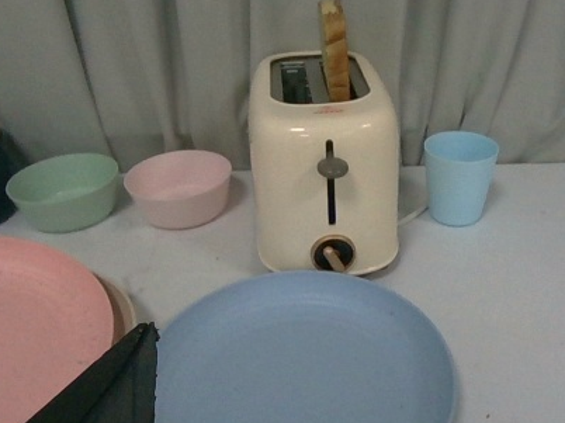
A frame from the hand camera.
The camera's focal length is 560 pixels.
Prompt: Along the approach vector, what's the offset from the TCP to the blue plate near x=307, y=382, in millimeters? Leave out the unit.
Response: 216

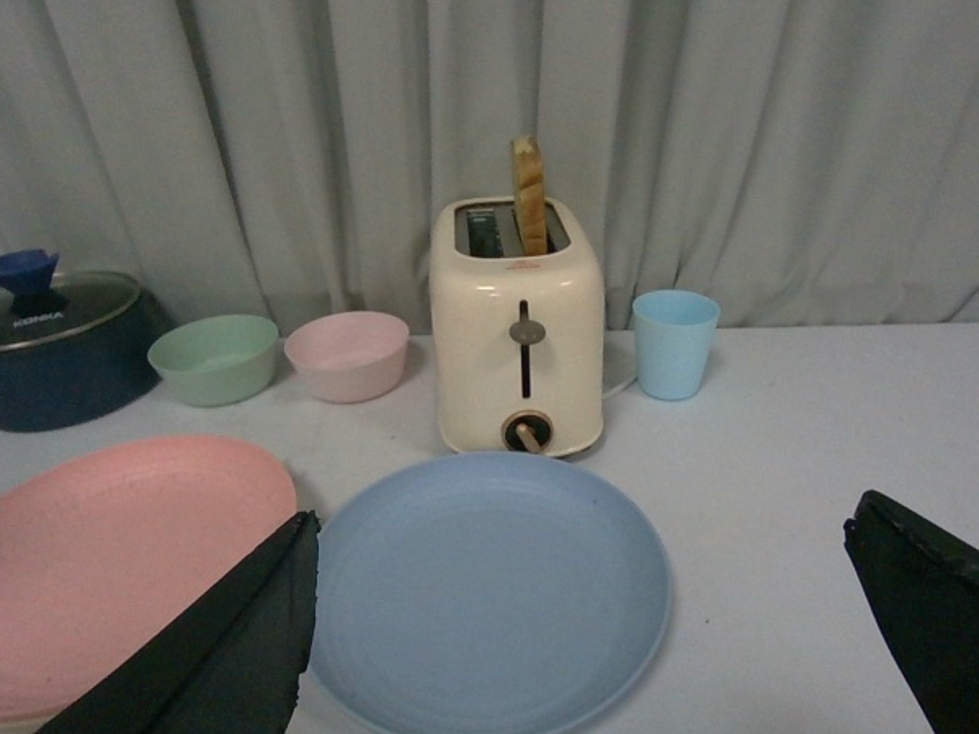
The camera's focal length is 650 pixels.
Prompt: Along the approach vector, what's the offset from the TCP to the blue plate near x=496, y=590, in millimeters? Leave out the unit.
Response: 209

